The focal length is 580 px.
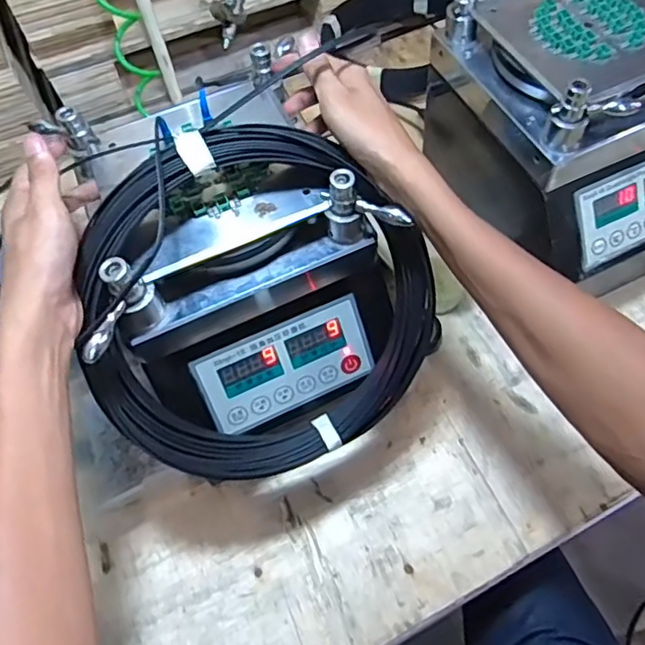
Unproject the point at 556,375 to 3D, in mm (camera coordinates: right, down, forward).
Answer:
(155, 32, 386)

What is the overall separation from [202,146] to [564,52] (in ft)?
1.14

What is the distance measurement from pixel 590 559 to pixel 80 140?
1.32m

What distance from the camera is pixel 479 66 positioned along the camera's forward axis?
564 mm

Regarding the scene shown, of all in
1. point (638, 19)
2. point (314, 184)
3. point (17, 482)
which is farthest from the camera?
point (638, 19)

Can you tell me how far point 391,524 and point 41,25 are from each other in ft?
2.62

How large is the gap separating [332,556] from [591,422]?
0.32m

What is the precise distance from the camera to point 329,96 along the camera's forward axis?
0.42 metres

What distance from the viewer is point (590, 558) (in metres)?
1.32

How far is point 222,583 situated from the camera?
0.60m

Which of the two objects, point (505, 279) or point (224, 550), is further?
point (224, 550)

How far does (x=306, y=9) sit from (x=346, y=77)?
696 millimetres

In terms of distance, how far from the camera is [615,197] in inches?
22.18

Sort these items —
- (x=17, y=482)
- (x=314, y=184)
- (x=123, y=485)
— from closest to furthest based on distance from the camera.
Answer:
1. (x=17, y=482)
2. (x=314, y=184)
3. (x=123, y=485)

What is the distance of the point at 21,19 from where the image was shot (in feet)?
2.55

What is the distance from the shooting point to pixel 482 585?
58.1cm

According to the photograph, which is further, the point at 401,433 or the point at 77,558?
the point at 401,433

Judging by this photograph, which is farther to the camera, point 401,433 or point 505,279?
point 401,433

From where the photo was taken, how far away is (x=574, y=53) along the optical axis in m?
0.50

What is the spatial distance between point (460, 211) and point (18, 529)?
32.3 centimetres

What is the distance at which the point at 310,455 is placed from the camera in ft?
1.69

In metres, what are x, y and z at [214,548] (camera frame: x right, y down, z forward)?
(-0.105, 0.216, 0.613)

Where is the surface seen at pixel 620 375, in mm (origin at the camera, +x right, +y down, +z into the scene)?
(184, 30, 359)
